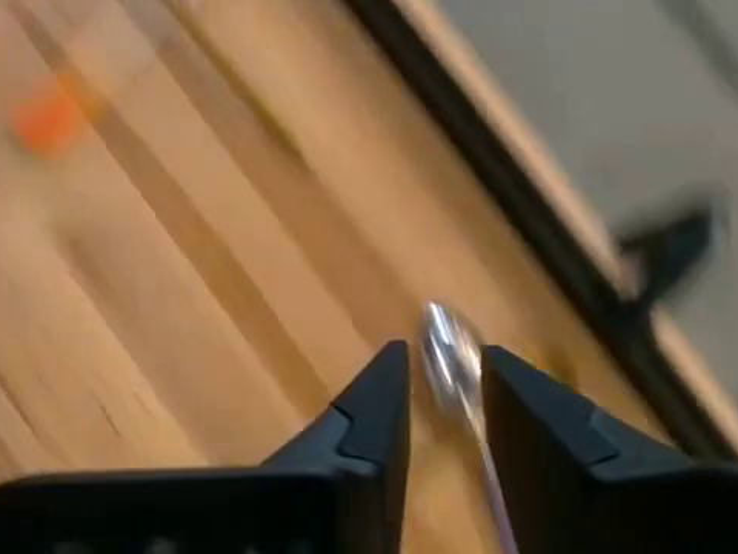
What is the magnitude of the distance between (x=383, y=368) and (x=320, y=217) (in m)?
0.17

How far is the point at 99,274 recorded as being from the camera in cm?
23.4

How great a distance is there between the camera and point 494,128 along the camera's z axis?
10.08 inches

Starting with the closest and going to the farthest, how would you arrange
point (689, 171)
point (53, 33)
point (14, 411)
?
point (14, 411), point (53, 33), point (689, 171)

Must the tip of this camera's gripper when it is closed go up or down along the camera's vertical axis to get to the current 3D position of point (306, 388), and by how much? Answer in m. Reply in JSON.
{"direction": "down", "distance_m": 0.034}

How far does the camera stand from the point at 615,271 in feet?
0.81

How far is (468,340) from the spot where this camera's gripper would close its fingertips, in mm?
146

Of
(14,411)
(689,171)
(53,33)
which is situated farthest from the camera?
(689,171)

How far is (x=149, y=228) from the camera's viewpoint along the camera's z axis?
240mm

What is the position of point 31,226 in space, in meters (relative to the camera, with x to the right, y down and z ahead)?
(-0.150, -0.022, 0.234)

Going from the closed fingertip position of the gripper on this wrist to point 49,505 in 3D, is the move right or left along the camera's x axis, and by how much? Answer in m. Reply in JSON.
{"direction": "left", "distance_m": 0.042}

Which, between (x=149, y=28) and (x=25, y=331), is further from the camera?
(x=149, y=28)

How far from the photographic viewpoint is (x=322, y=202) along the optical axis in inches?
9.98

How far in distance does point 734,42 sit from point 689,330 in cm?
68.4

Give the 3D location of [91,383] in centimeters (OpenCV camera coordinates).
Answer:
(-12.0, 4.6, 22.6)

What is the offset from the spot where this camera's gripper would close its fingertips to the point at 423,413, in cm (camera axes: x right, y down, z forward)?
(0.7, 4.8, 13.3)

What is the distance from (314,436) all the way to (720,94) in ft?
4.36

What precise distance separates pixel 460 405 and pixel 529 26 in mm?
987

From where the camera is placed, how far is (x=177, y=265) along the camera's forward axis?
23.9 cm

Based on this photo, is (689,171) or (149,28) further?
(689,171)

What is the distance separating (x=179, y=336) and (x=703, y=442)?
0.27 metres

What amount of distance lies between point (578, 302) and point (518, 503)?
19.9 centimetres

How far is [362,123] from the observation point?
26.4cm

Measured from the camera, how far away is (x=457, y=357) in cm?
24.7

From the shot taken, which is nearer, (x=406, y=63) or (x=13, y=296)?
(x=13, y=296)

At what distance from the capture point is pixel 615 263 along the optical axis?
248 mm

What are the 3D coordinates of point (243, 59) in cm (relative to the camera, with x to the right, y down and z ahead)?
(-6.4, -11.1, 26.1)
